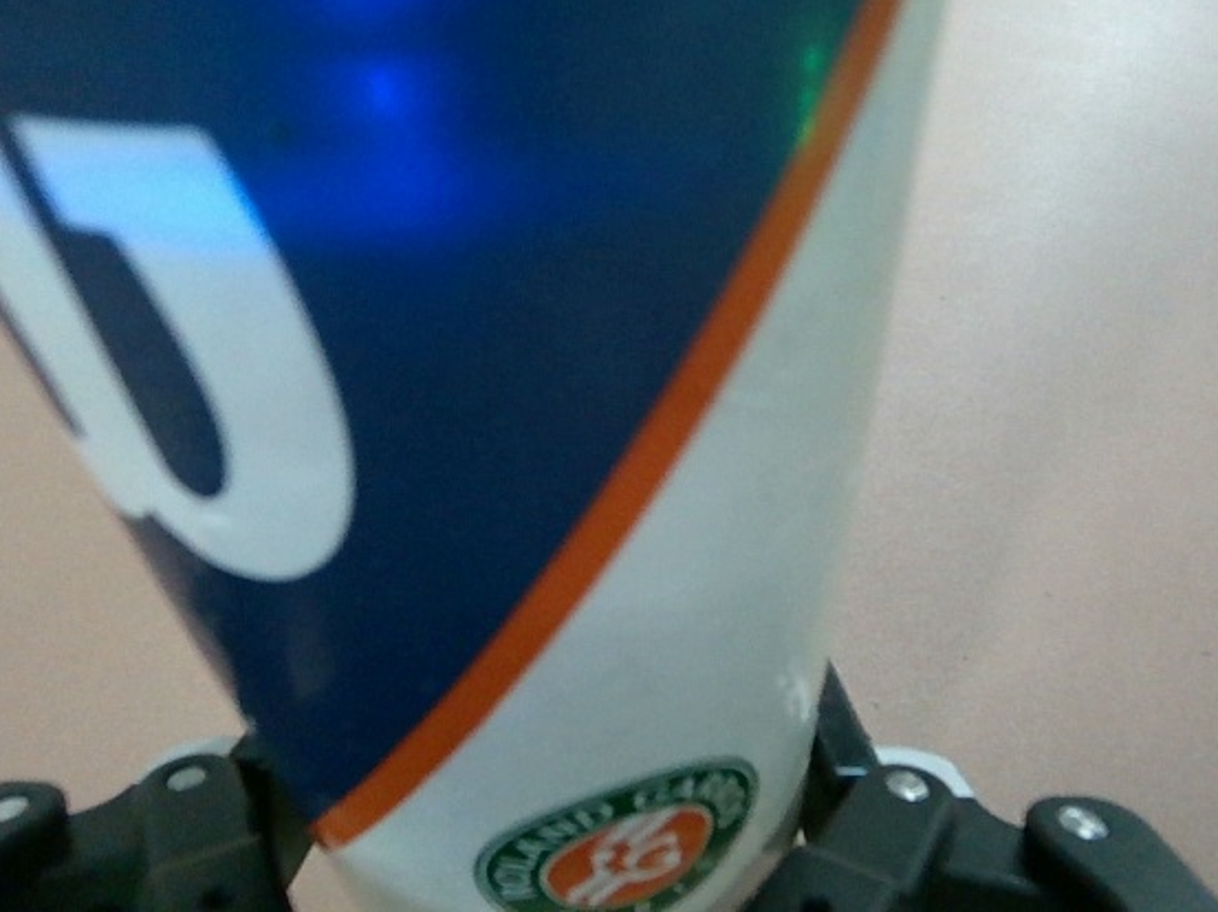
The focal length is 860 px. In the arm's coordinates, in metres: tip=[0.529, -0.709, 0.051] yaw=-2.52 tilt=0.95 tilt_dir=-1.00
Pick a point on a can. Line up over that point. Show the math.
Can: at (465, 296)
Spot straight below the gripper: (568, 827)
Error right in the picture ~ -0.009 m
Error up in the picture ~ -0.028 m (measured in the arm's xy plane; from this camera angle, the point appears above the landing spot)
Picture right, in the arm's axes = (cos(yaw), sin(yaw)) = (cos(-2.52), sin(-2.52)) = (-0.813, -0.582)
Picture up, in the arm's axes = (-sin(yaw), cos(yaw)) = (0.582, -0.813)
Move = error right * picture right + error up * picture up = -0.009 * (-0.813, -0.582) + (-0.028) * (0.582, -0.813) = (-0.009, 0.028) m
New position = tip + move = (0.529, -0.709) + (-0.009, 0.028) = (0.520, -0.681) m
Length of the move = sqrt((-0.009)**2 + 0.028**2) = 0.029 m
Lined up already (within 0.02 m)? 0.029 >= 0.02, so no
